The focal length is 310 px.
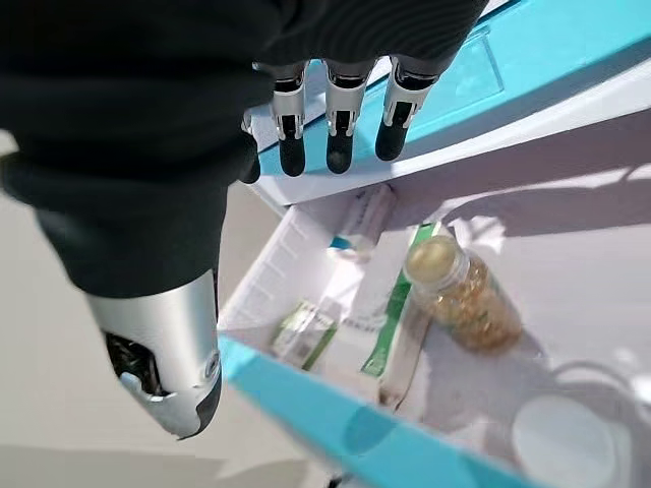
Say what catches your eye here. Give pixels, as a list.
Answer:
- tube (364,218)
- small pack (303,330)
- round white lid (561,436)

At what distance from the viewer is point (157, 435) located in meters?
0.568

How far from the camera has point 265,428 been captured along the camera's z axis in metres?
0.700

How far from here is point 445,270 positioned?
205mm

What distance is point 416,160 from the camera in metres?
0.236

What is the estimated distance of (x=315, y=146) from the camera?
281 millimetres

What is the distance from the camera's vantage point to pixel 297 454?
29.51 inches

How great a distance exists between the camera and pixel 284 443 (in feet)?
2.387
